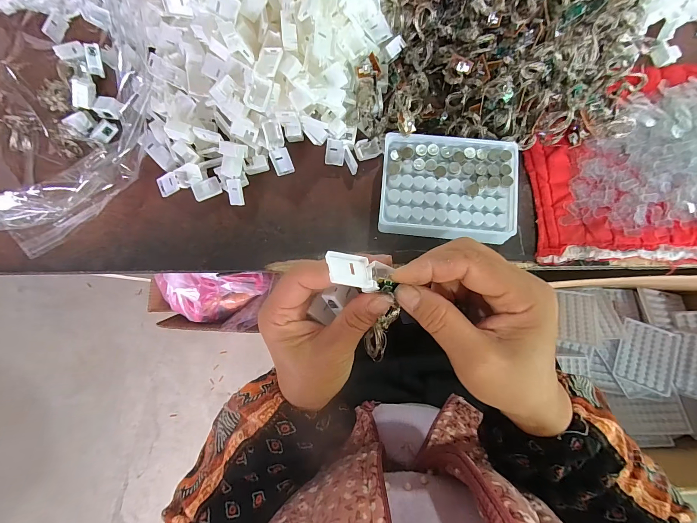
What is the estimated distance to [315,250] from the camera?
32.6cm

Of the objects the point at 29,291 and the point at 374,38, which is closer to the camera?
the point at 374,38

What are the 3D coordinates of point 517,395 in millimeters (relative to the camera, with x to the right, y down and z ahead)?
(97, 77, 178)

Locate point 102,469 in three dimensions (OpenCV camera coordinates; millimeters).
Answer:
(-787, 664, 987)

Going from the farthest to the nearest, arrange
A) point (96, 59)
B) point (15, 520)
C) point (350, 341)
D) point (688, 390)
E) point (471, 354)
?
point (15, 520) > point (688, 390) > point (96, 59) > point (350, 341) > point (471, 354)

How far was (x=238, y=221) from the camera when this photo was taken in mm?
331

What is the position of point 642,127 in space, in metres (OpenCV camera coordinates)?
(0.309, -0.141, 0.325)

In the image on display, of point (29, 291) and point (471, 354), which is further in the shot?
point (29, 291)

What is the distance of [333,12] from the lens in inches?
10.71

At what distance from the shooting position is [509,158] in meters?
0.304

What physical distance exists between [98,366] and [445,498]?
47.64 inches

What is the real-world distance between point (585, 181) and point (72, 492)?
153.1 centimetres

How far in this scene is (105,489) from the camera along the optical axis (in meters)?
0.974

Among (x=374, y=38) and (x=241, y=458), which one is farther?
(x=374, y=38)

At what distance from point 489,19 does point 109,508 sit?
4.920 ft

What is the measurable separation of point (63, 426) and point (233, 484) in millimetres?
1205

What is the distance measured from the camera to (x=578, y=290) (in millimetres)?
716

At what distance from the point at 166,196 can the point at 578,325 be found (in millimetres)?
809

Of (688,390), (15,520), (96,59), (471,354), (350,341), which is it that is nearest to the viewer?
(471,354)

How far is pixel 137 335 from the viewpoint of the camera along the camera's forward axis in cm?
101.9

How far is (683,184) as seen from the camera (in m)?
0.318

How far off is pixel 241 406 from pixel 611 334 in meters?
0.768

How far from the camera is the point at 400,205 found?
30.1 cm
